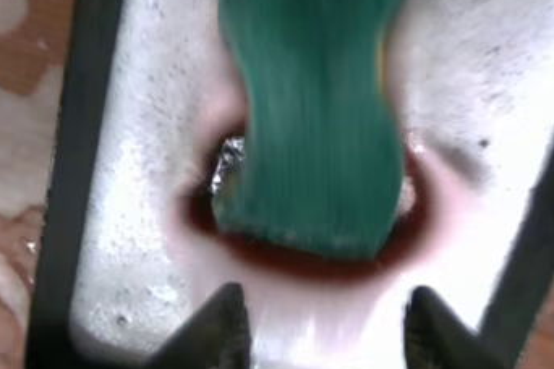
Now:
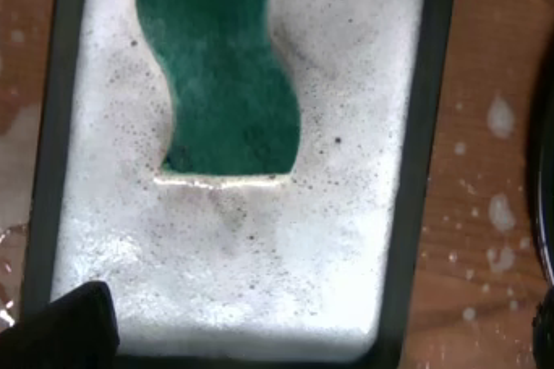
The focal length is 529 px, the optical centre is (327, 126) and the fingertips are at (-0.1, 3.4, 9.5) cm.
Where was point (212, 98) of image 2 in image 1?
[295, 129]
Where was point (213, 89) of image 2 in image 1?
[297, 120]
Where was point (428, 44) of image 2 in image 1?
out of view
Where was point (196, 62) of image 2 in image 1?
[284, 79]
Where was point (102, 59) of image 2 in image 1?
[154, 22]
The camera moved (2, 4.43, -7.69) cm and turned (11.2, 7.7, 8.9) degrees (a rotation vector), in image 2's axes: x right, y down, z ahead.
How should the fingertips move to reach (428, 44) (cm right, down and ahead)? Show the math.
Match in image 1: out of view, so can't triangulate
Estimated depth ≈ 29.3 cm
Right of the camera = (x - centre x) * depth / focal length = (428 - 327) * 29.3 / 529 = 5.6 cm
Down from the camera = (y - centre y) * depth / focal length = (44 - 126) * 29.3 / 529 = -4.5 cm
From the fingertips = (right, down, depth) - fingertips = (5.6, -4.5, 29.3) - (-0.1, 3.4, 9.5) = (5.7, -7.9, 19.8) cm
If I closed now, would that point be between the fingertips? no
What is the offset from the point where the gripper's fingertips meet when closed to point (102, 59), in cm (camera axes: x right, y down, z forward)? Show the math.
Match in image 1: (154, 22)
Lens distortion: small
With the camera's turn undone = (154, 22) rotated by (-11.2, -7.7, -8.9) degrees = (68, 158)
Shift in y = 158 - 59 = 99 px
Pixels from centre = 158 - 126 = 32 px
Depth = (focal length * move down - pixels from centre * move ahead) / shift = (529 * 4.43 - 32 * (-7.69)) / 99 = (2343.47 - (-246.08)) / 99 = 2589.55 / 99 = 26.2 cm
Right of the camera = (x - centre x) * depth / focal length = (102 - 327) * 26.2 / 529 = -11.1 cm
Down from the camera = (y - centre y) * depth / focal length = (59 - 126) * 26.2 / 529 = -3.3 cm
From the fingertips = (right, down, depth) - fingertips = (-11.1, -3.3, 26.2) - (-0.1, 3.4, 9.5) = (-11.0, -6.7, 16.7) cm
If I closed now, would that point be between the fingertips? no
